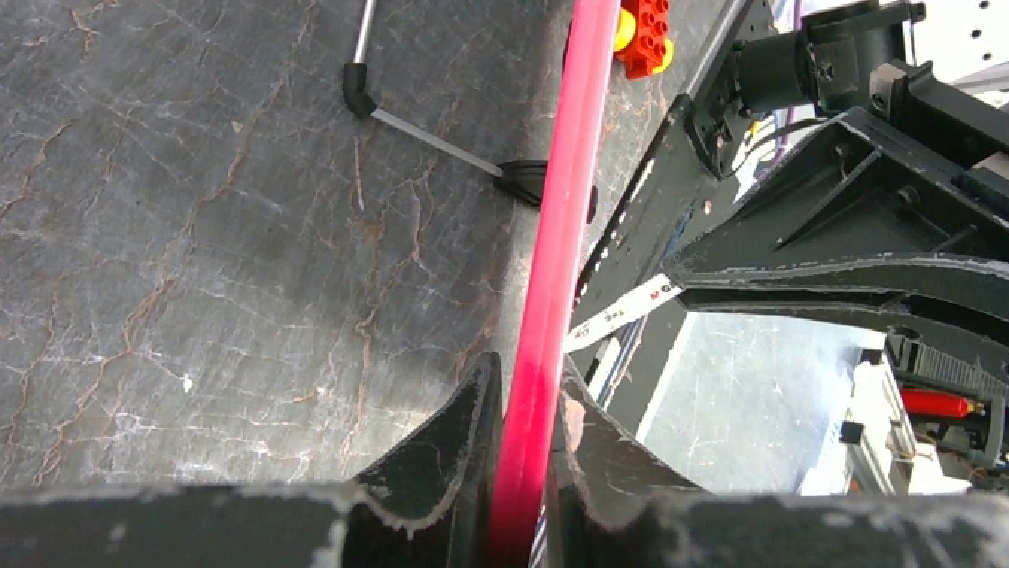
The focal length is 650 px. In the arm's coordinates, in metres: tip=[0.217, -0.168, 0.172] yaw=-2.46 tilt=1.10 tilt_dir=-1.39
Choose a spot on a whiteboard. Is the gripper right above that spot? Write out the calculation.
Whiteboard: at (561, 224)
Spot straight below the gripper: (246, 334)
Offset right in the image ≈ -0.022 m (as if seen from straight overhead; perspective puts the point's pixel right of the landing spot)
Offset up in the image ≈ 0.028 m
Image right, in the arm's axes = (cos(yaw), sin(yaw)) = (cos(-2.46), sin(-2.46)) = (-0.777, -0.630)
Image up, in the arm's axes = (-sin(yaw), cos(yaw)) = (0.630, -0.777)
Move = offset right × image right + offset up × image up = -0.022 × (-0.777, -0.630) + 0.028 × (0.630, -0.777) = (0.035, -0.008) m
Target = tip + move = (0.217, -0.168) + (0.035, -0.008) = (0.252, -0.176) m
Length of the move = √(0.035² + (-0.008)²) = 0.036 m
Lined up (within 0.02 m)? 0.036 ≥ 0.02, so no
